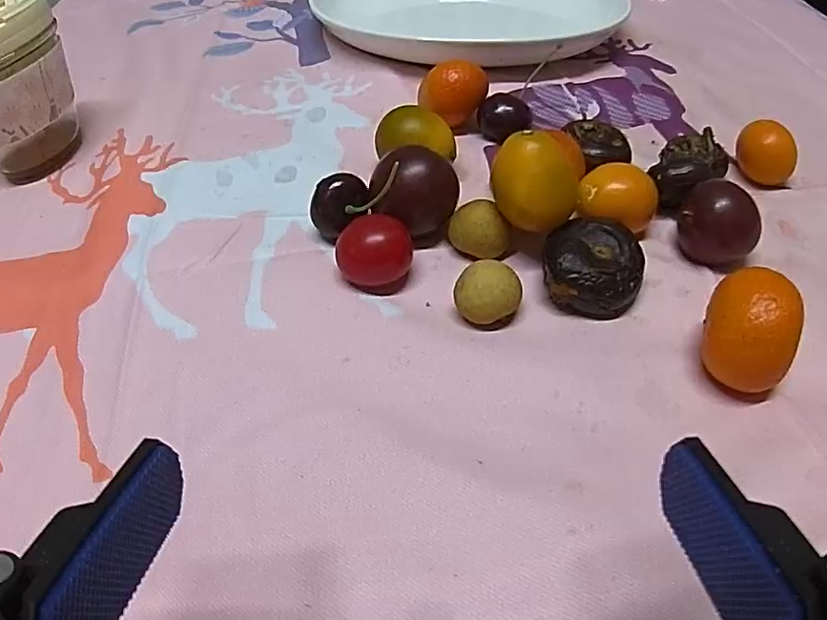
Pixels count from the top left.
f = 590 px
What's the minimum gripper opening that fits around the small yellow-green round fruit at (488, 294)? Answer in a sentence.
The real width of the small yellow-green round fruit at (488, 294) is roughly 2.6 cm.
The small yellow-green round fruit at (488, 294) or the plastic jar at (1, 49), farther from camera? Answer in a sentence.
For the small yellow-green round fruit at (488, 294) versus the plastic jar at (1, 49), the deeper object is the plastic jar.
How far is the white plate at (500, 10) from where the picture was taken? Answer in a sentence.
Measured from the camera, the white plate at (500, 10) is 46.4 cm away.
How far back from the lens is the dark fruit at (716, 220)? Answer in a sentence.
The estimated depth of the dark fruit at (716, 220) from the camera is 22.8 cm.
